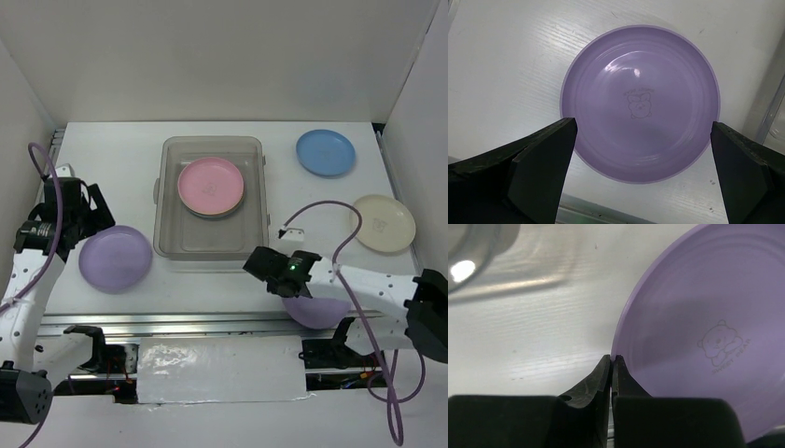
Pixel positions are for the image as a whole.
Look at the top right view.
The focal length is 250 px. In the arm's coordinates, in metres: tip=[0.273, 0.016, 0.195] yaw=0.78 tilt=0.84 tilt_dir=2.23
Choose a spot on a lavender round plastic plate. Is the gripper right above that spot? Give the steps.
Lavender round plastic plate: pixel (640, 104)
Going straight down, the gripper lands at: (628, 102)
Offset right in the image ≈ 0.016 m
Offset up in the image ≈ -0.003 m
Image right, in the arm's axes = (cos(yaw), sin(yaw)) = (cos(0.78), sin(0.78)) = (0.711, 0.703)
Image up, in the arm's axes = (-sin(yaw), cos(yaw)) = (-0.703, 0.711)
Move = offset right · image right + offset up · image up = 0.016 · (0.711, 0.703) + (-0.003) · (-0.703, 0.711) = (0.013, 0.009) m
Target = tip + move = (0.273, 0.016) + (0.013, 0.009) = (0.286, 0.025) m
Distance to move = √(0.013² + 0.009²) = 0.016 m
Lined up (within 0.02 m)? 0.016 < 0.02, so yes
